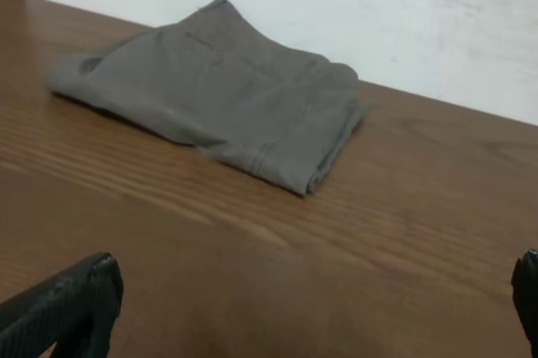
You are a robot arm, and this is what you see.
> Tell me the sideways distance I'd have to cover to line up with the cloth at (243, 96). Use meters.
left 0.080
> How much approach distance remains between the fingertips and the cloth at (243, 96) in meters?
0.342
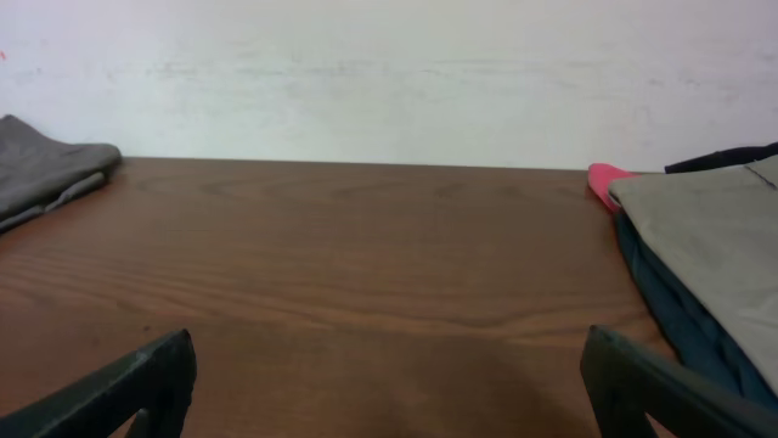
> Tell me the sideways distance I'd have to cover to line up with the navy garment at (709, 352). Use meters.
right 0.231
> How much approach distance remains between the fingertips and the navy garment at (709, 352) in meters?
0.144
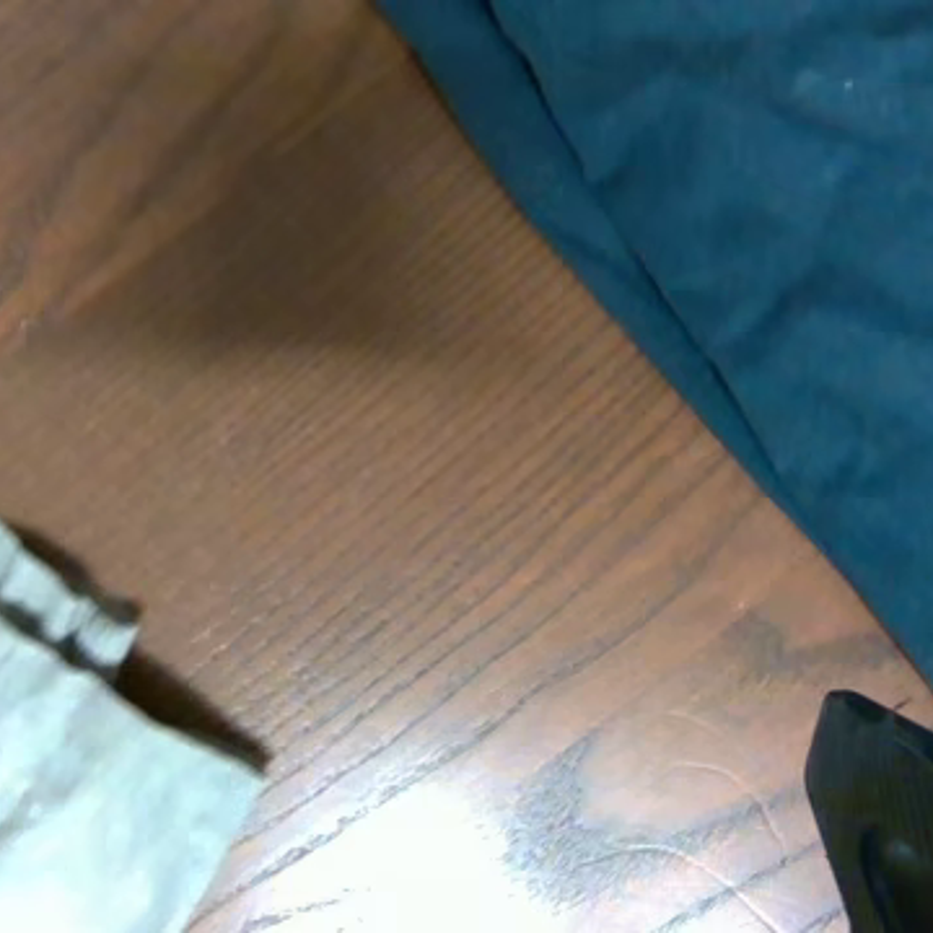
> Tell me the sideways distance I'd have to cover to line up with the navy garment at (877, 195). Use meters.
right 0.133
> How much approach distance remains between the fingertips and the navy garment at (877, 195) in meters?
0.168
